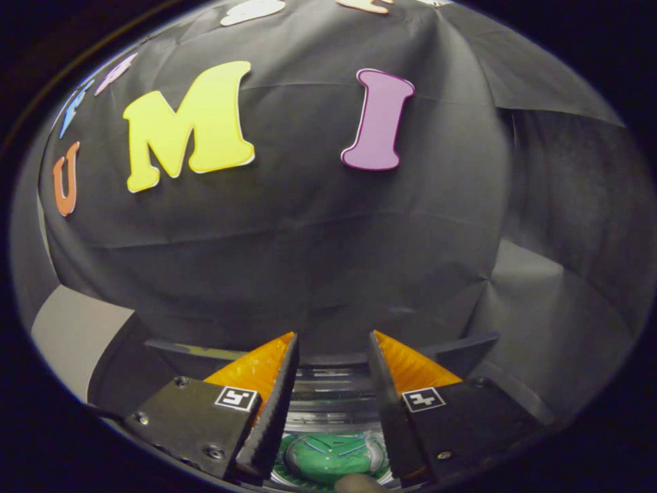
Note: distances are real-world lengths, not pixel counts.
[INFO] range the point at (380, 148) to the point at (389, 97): 146 millimeters
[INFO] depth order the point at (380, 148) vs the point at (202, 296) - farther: the point at (202, 296)
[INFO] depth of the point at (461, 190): 424 millimeters
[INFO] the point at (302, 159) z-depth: 429 millimeters
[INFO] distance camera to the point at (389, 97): 359 millimeters
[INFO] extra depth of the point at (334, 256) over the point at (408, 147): 134 millimeters
